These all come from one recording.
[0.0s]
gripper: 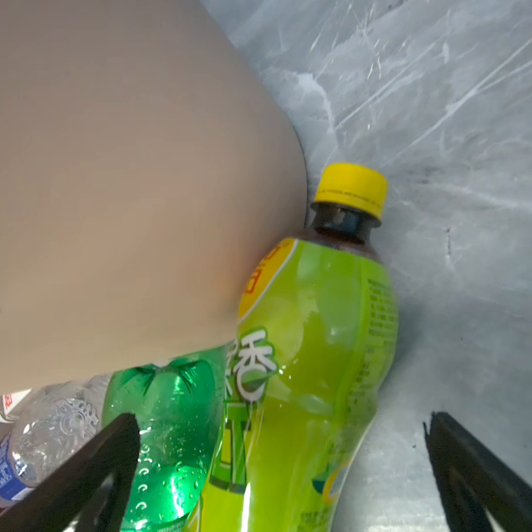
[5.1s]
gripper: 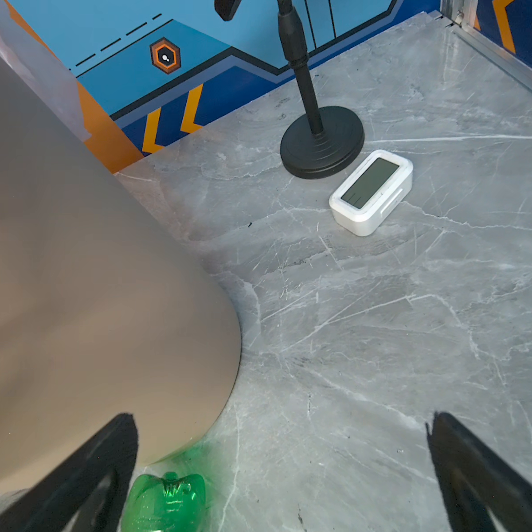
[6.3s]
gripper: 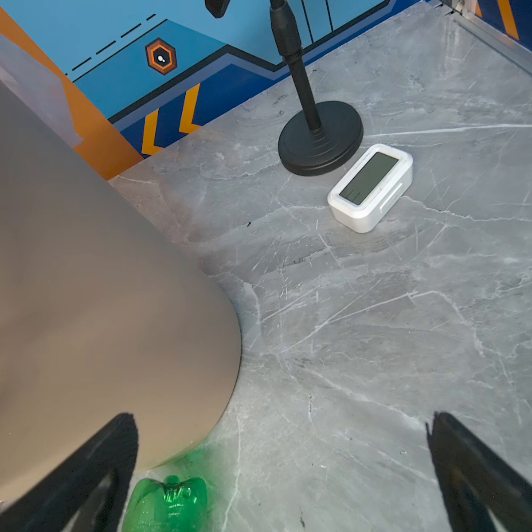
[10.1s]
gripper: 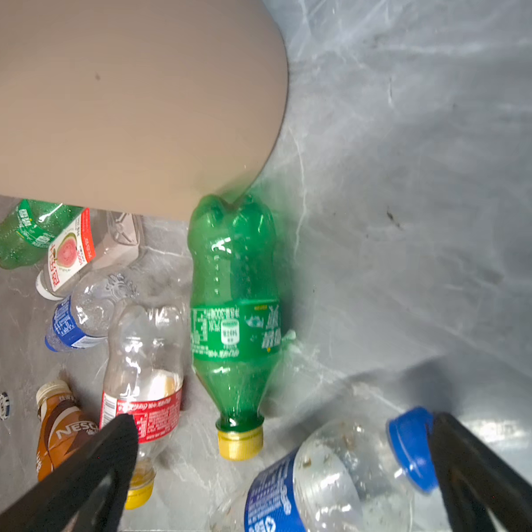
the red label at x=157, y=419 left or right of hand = Left
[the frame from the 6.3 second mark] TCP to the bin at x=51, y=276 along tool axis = 6 cm
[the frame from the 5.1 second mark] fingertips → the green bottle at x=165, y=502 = 20 cm
